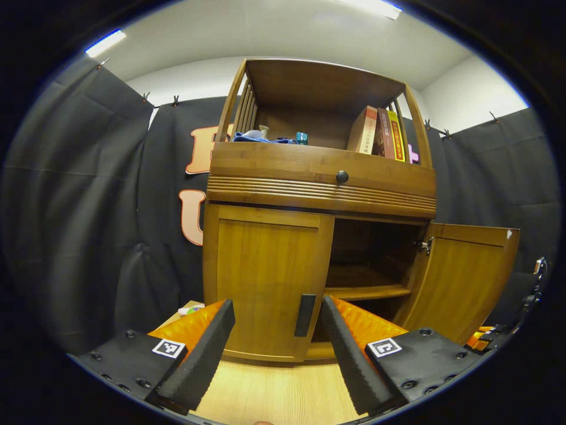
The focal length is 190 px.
Please determine whether the wooden shoe cabinet near (322, 180) is closer to the camera than the spot at pixel (311, 136). yes
Please determine whether the dark vertical handle near (305, 315) is closer to the camera than the spot at pixel (299, 74). yes
Please determine whether the spot at pixel (335, 345) is closer to the camera than the spot at pixel (423, 240). yes
Estimate how far from the lens the shelf near (366, 291) is. 422 millimetres
How far is the spot at pixel (389, 220) from me, looking through this camera? 394 millimetres
Is the spot at pixel (290, 202) nearer than 200 millimetres to the camera or not? no
